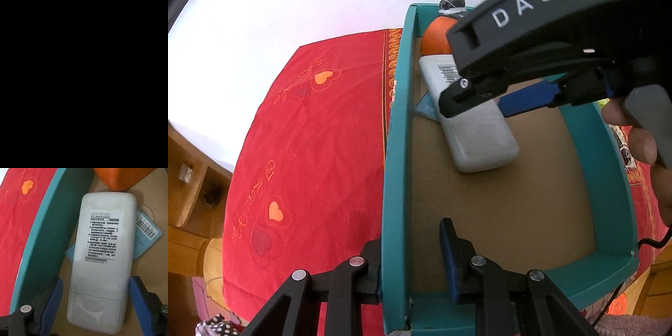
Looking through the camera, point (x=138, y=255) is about 13.4cm away.
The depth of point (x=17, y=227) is 21.0cm.
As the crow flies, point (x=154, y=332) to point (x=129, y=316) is 7.4cm.
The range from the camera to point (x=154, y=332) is 6.2cm.
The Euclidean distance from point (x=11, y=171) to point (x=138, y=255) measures 27.9cm.
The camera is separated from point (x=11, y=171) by 24.6cm.
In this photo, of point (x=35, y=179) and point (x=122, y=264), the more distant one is point (x=35, y=179).
